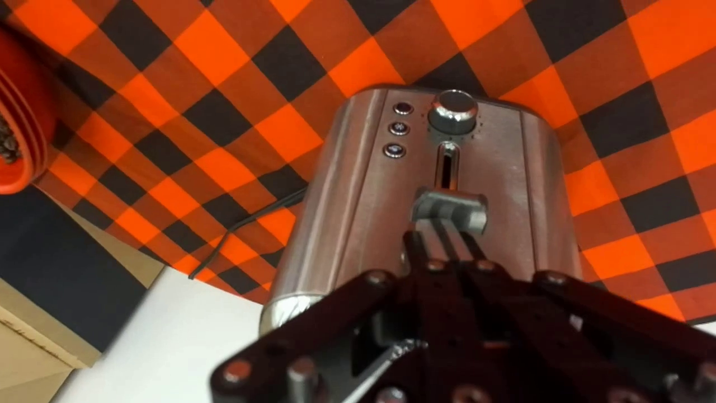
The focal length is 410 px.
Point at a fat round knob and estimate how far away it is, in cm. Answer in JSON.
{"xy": [453, 112], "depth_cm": 22.5}
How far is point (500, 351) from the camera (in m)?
0.097
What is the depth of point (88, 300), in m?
0.765
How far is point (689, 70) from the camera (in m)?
0.232
